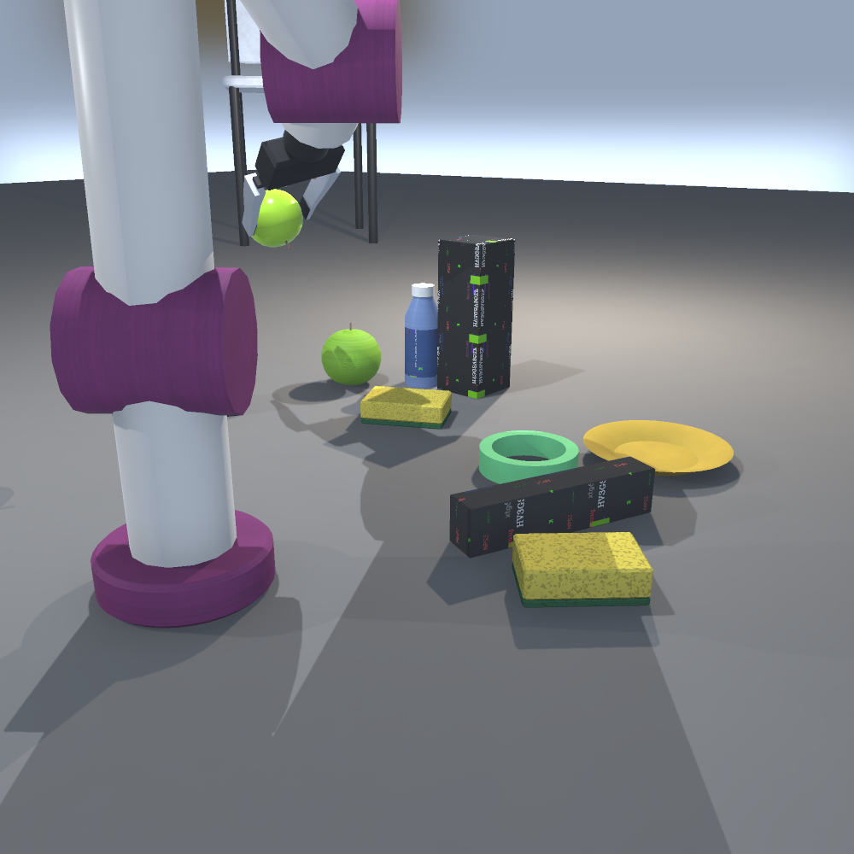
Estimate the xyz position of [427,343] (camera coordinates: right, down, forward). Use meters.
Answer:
(0.001, -0.111, 1.113)

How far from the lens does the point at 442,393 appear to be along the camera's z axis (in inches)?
40.14

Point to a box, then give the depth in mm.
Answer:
(475, 314), 1055 mm

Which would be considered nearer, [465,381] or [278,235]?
[278,235]

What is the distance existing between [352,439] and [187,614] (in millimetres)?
390

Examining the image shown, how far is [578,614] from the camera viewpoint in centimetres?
61.1

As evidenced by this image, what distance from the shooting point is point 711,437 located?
35.99 inches

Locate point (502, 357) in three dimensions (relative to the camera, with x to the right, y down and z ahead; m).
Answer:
(0.100, -0.092, 1.110)

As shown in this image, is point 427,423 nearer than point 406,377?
Yes

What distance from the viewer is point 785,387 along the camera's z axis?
1.145m

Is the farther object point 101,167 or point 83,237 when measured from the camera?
point 83,237

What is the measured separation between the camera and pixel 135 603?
1.916 feet

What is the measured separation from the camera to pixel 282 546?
0.707m

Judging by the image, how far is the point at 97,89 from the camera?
0.504 meters

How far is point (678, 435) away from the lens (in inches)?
36.76

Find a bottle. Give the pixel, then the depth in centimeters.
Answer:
(421, 338), 111.0 centimeters

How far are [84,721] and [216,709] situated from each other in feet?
0.251

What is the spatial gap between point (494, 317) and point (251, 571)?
57.0 cm

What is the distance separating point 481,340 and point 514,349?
0.898 feet
